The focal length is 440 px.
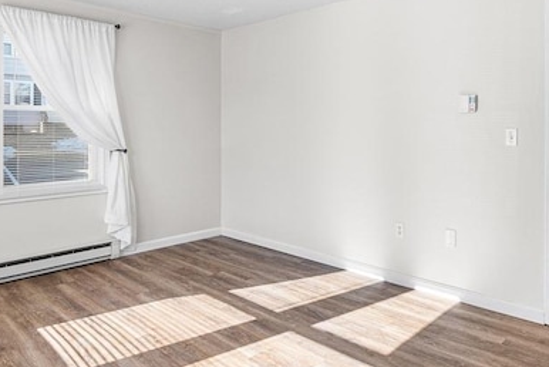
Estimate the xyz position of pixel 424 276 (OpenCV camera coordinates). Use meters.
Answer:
(1.23, 0.75, 3.54)

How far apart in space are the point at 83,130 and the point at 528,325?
13.3 ft

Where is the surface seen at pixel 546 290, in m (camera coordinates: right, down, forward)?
(1.82, 0.71, 2.81)

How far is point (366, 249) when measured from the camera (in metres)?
4.00

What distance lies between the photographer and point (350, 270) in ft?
13.5

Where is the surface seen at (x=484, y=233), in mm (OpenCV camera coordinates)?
(1547, 370, 3126)

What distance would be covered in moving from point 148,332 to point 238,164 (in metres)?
2.61

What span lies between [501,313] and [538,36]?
6.36 feet

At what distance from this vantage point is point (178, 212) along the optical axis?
5.25m

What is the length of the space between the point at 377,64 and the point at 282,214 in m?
1.93

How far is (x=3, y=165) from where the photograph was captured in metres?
4.08

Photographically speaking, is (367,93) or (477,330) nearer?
(477,330)

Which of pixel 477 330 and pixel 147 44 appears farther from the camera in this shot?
pixel 147 44

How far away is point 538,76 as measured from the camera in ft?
9.00

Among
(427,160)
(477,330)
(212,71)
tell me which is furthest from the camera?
(212,71)

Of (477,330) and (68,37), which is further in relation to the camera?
(68,37)

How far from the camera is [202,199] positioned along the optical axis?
17.8 feet

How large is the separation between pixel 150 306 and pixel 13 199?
5.50 feet

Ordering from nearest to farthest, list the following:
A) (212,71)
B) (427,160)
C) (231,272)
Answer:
(427,160)
(231,272)
(212,71)

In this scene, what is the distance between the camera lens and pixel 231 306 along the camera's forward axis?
11.2ft

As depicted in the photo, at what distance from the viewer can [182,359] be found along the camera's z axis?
8.80ft

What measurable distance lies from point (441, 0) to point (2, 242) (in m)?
4.19

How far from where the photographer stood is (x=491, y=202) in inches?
121
